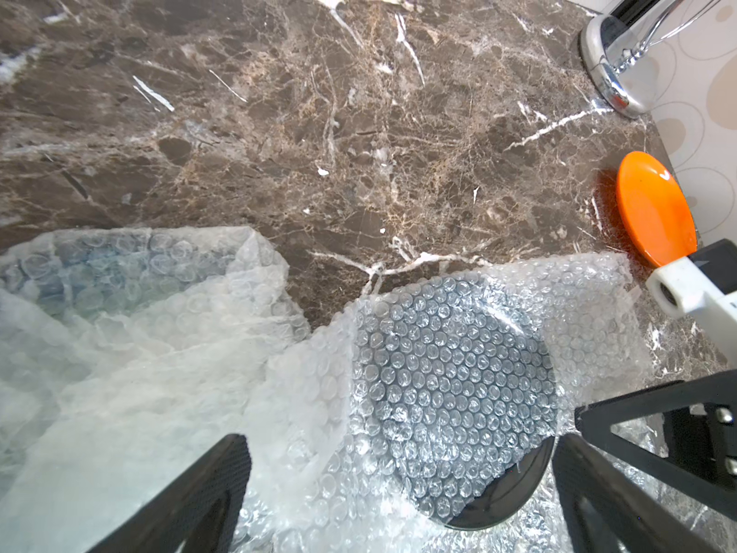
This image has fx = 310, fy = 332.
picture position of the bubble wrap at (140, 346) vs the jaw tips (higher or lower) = higher
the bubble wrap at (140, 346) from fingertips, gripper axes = left by 10.7 cm; up by 0.6 cm; forward by 4.0 cm
